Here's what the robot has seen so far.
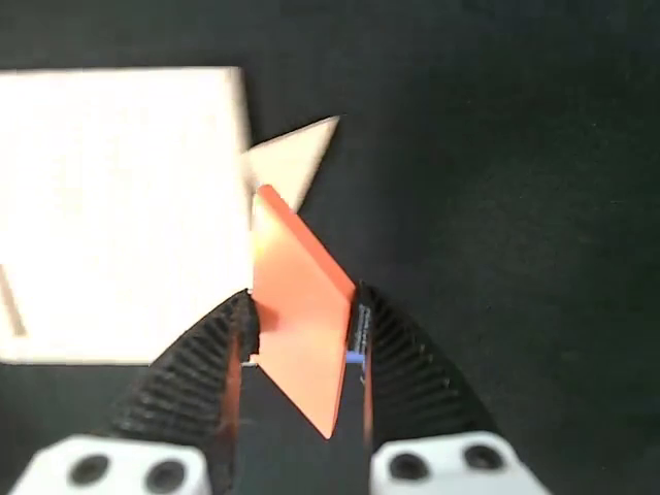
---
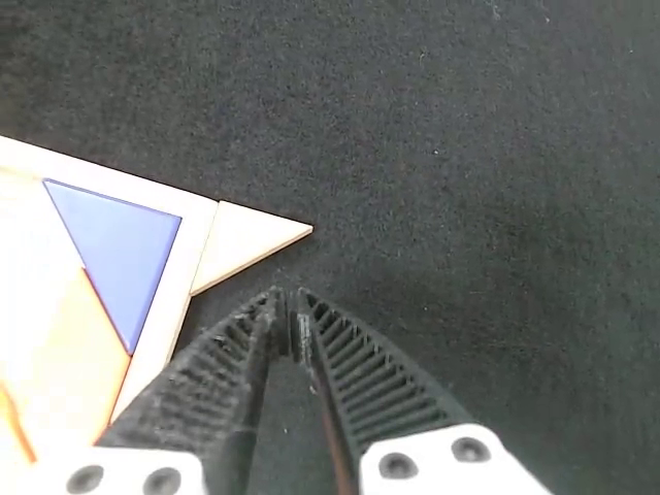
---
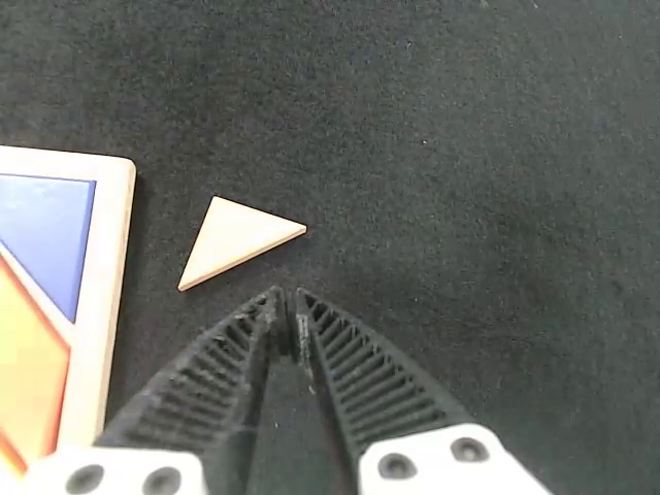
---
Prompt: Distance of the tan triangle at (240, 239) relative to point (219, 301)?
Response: 2.3 centimeters

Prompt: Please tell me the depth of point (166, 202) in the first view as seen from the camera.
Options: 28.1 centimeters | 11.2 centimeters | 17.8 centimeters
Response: 17.8 centimeters

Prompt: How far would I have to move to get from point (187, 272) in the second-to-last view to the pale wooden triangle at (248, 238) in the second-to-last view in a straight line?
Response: 2.4 centimeters

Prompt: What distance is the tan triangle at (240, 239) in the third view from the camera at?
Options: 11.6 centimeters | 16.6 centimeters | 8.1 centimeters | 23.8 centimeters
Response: 16.6 centimeters

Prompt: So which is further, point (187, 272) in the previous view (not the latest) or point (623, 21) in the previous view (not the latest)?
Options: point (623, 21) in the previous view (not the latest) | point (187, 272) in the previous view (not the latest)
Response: point (623, 21) in the previous view (not the latest)

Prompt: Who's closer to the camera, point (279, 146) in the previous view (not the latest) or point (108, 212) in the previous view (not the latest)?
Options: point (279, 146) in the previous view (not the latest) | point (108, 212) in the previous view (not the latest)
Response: point (108, 212) in the previous view (not the latest)

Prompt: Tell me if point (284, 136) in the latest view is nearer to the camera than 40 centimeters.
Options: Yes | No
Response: Yes

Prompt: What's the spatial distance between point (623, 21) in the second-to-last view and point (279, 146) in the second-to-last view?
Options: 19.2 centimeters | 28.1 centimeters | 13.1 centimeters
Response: 19.2 centimeters

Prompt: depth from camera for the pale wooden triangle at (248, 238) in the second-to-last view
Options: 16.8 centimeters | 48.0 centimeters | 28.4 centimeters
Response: 16.8 centimeters

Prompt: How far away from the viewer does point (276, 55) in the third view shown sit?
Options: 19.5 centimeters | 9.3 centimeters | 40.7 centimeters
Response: 19.5 centimeters

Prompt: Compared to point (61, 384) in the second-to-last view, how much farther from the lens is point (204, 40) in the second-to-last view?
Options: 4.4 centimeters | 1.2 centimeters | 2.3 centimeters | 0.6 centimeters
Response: 4.4 centimeters

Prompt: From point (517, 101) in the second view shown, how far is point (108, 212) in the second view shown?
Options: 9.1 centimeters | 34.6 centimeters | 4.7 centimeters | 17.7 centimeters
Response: 17.7 centimeters

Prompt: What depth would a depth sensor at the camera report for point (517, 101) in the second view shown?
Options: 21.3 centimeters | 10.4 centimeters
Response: 21.3 centimeters

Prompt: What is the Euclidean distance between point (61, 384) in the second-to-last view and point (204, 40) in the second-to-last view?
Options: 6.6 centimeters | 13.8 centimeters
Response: 13.8 centimeters

